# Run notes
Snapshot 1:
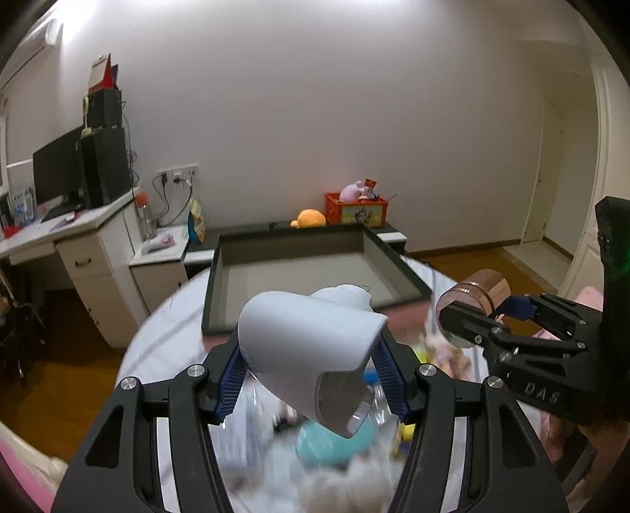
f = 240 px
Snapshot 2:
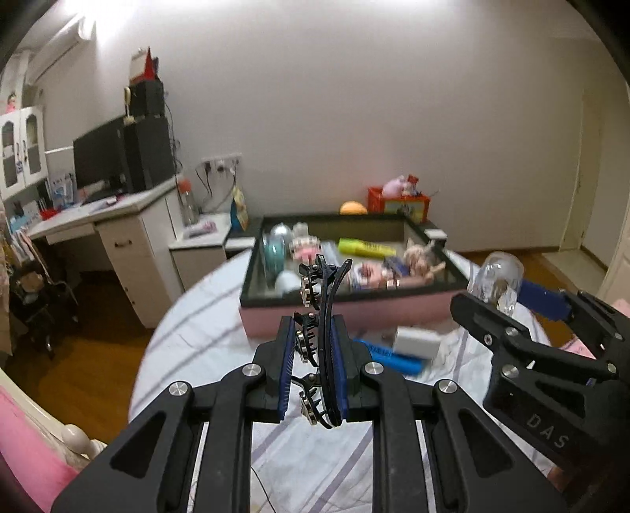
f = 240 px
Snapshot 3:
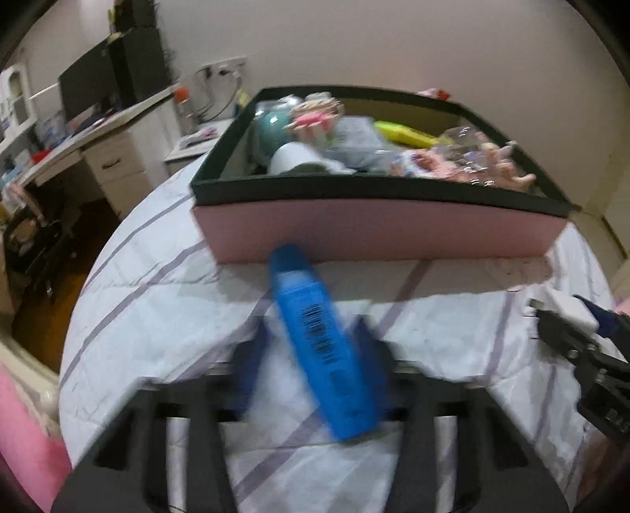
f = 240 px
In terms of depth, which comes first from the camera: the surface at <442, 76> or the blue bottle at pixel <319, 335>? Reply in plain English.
The nearer to the camera, of the surface at <442, 76> and the blue bottle at pixel <319, 335>, is the blue bottle at pixel <319, 335>.

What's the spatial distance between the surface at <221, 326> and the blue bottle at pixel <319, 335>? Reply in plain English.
The Euclidean distance from the surface at <221, 326> to the blue bottle at pixel <319, 335> measures 5.3 cm.

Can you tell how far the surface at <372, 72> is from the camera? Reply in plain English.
In camera coordinates, the surface at <372, 72> has a depth of 90.2 cm.

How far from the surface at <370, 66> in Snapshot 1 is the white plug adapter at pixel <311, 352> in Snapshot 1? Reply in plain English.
The vector from the white plug adapter at pixel <311, 352> in Snapshot 1 to the surface at <370, 66> in Snapshot 1 has a length of 157.5 cm.

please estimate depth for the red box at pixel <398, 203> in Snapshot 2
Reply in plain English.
The depth of the red box at pixel <398, 203> in Snapshot 2 is 121.9 cm.

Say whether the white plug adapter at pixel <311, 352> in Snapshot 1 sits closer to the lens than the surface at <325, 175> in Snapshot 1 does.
yes

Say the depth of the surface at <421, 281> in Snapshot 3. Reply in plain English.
The surface at <421, 281> in Snapshot 3 appears at a camera distance of 13.3 cm.

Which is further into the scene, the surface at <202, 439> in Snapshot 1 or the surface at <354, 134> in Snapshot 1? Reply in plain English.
Between the surface at <202, 439> in Snapshot 1 and the surface at <354, 134> in Snapshot 1, the one lying at greater depth is the surface at <354, 134> in Snapshot 1.

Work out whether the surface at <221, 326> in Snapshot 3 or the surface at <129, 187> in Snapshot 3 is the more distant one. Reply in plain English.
Depth comparison of the surface at <221, 326> in Snapshot 3 and the surface at <129, 187> in Snapshot 3: the farther is the surface at <129, 187> in Snapshot 3.

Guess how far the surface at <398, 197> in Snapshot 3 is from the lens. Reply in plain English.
The image puts the surface at <398, 197> in Snapshot 3 at a depth of 10.9 cm.

